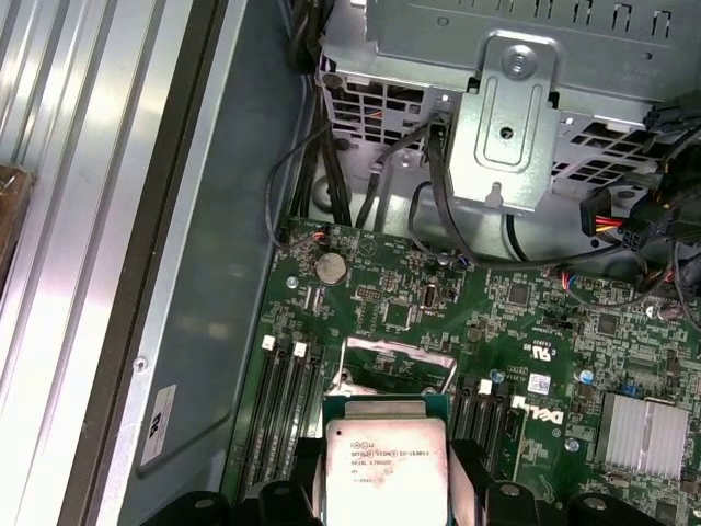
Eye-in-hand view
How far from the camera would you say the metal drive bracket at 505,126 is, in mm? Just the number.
208

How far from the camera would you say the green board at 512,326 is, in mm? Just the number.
278

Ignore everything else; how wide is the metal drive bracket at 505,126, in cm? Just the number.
4.8

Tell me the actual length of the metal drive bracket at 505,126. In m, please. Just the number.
0.085

